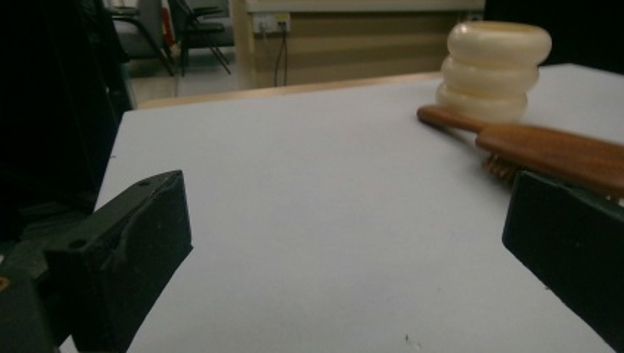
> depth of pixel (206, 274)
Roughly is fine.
19 centimeters
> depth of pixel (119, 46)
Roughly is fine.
129 centimeters
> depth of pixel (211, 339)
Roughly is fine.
16 centimeters
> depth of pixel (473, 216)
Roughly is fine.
25 centimeters
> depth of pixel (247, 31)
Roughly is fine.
148 centimeters
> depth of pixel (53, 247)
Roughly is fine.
5 centimeters
